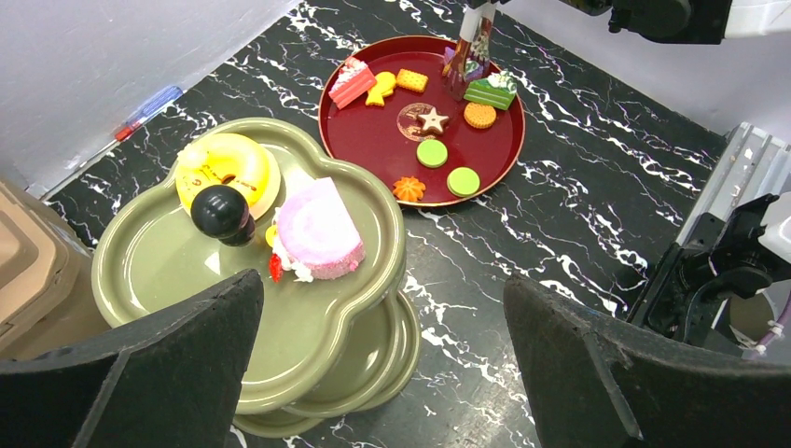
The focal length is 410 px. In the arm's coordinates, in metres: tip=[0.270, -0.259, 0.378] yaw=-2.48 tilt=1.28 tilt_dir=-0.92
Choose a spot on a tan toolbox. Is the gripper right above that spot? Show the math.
Tan toolbox: at (31, 315)
Spot straight below the gripper: (371, 347)
Offset right in the image ≈ -0.282 m
Offset up in the image ≈ 0.019 m
Image right, in the arm's axes = (cos(yaw), sin(yaw)) = (cos(-2.48), sin(-2.48)) = (-0.789, -0.614)
Image up, in the arm's axes = (-sin(yaw), cos(yaw)) = (0.614, -0.789)
Move = offset right * image right + offset up * image up = -0.282 * (-0.789, -0.614) + 0.019 * (0.614, -0.789) = (0.234, 0.158) m
Target = tip + move = (0.270, -0.259) + (0.234, 0.158) = (0.504, -0.101) m
Distance to move = sqrt(0.234^2 + 0.158^2) = 0.282 m
Lined up (within 0.02 m)? 0.282 >= 0.02, so no
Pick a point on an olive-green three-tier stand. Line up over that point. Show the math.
Olive-green three-tier stand: at (336, 349)
Spot straight below the gripper: (371, 347)
Offset right in the image ≈ -0.022 m
Offset up in the image ≈ -0.014 m
Image right, in the arm's axes = (cos(yaw), sin(yaw)) = (cos(-2.48), sin(-2.48)) = (-0.789, -0.614)
Image up, in the arm's axes = (-sin(yaw), cos(yaw)) = (0.614, -0.789)
Move = offset right * image right + offset up * image up = -0.022 * (-0.789, -0.614) + (-0.014) * (0.614, -0.789) = (0.009, 0.025) m
Target = tip + move = (0.270, -0.259) + (0.009, 0.025) = (0.279, -0.234) m
Distance to move = sqrt(0.009^2 + 0.025^2) = 0.027 m
Lined up to begin with (within 0.02 m)? 0.027 >= 0.02, so no
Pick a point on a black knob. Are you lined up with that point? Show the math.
Black knob: at (223, 221)
Spot straight below the gripper: (371, 347)
Offset right in the image ≈ -0.081 m
Offset up in the image ≈ 0.043 m
Image right, in the arm's axes = (cos(yaw), sin(yaw)) = (cos(-2.48), sin(-2.48)) = (-0.789, -0.614)
Image up, in the arm's axes = (-sin(yaw), cos(yaw)) = (0.614, -0.789)
Move = offset right * image right + offset up * image up = -0.081 * (-0.789, -0.614) + 0.043 * (0.614, -0.789) = (0.090, 0.016) m
Target = tip + move = (0.270, -0.259) + (0.090, 0.016) = (0.360, -0.243) m
Distance to move = sqrt(0.090^2 + 0.016^2) = 0.091 m
Lined up (within 0.02 m)? 0.091 >= 0.02, so no
